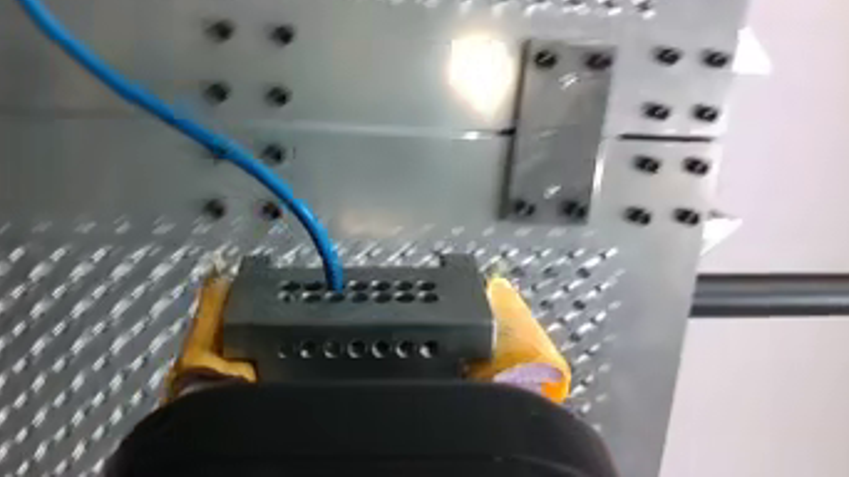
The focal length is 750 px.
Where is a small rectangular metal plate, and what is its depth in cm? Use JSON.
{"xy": [559, 130], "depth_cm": 40.7}
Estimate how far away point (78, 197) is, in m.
0.38
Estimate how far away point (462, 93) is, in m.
0.40
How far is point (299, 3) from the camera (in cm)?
37.4
